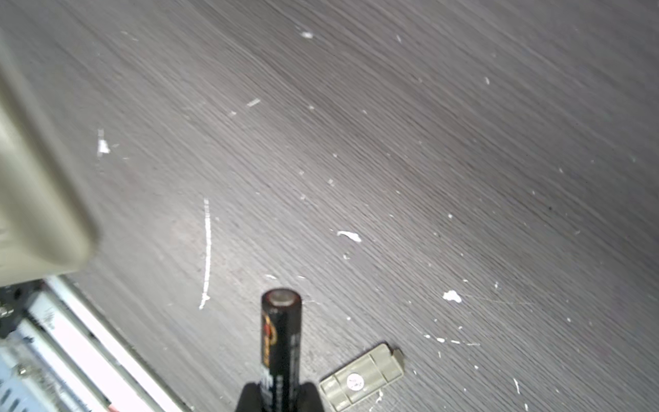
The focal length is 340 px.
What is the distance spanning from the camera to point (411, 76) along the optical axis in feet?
0.782

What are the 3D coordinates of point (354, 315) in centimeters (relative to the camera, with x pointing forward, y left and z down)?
(24.6, -1.5, 7.2)

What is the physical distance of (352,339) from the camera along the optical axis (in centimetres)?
24.6

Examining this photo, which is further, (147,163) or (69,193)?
(147,163)

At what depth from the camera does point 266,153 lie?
245 mm

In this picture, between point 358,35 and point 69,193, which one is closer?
point 69,193

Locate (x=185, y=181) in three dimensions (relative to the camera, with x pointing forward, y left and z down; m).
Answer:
(0.249, 0.111, -0.018)

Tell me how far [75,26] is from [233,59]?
0.138 metres

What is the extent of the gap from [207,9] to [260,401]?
25.3 cm

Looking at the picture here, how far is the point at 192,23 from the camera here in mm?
244

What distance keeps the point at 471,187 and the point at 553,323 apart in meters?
0.093

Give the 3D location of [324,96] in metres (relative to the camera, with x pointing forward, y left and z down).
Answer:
(0.241, 0.005, -0.072)

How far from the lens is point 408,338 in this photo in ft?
0.803

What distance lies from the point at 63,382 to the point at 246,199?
216mm

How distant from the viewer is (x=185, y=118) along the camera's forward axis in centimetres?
24.7

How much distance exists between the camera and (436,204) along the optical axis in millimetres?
241

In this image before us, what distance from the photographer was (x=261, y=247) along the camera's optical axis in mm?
248

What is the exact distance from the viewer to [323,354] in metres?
0.248

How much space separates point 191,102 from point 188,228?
9.0 cm

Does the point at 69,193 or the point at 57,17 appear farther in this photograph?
the point at 57,17

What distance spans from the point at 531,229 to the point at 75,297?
34.0cm
